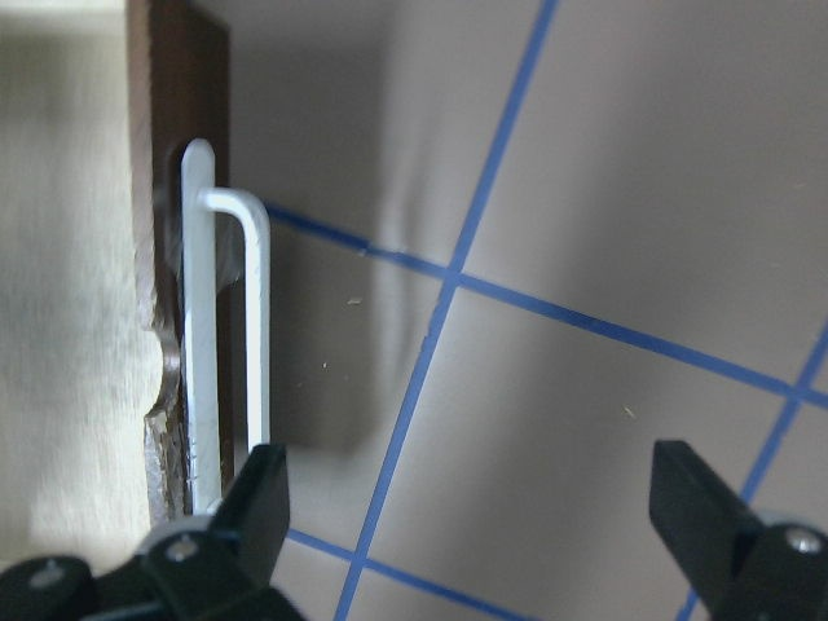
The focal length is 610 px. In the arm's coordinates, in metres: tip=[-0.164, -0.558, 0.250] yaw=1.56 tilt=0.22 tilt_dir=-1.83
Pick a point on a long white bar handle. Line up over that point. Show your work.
Long white bar handle: pixel (202, 199)
Spot straight below the gripper: (532, 307)
Offset right in the image ≈ -0.137 m
Offset up in the image ≈ 0.071 m
Image right, in the arm's axes = (cos(yaw), sin(yaw)) = (cos(1.56), sin(1.56)) = (0.011, 1.000)
Image up, in the arm's axes = (-sin(yaw), cos(yaw)) = (-1.000, 0.011)
Move = offset right × image right + offset up × image up = -0.137 × (0.011, 1.000) + 0.071 × (-1.000, 0.011) = (-0.073, -0.136) m
New position = tip + move = (-0.164, -0.558) + (-0.073, -0.136) = (-0.237, -0.694) m
Distance to move = √((-0.073)² + (-0.136)²) = 0.154 m
Lined up before moving (within 0.02 m)? 0.154 ≥ 0.02, so no
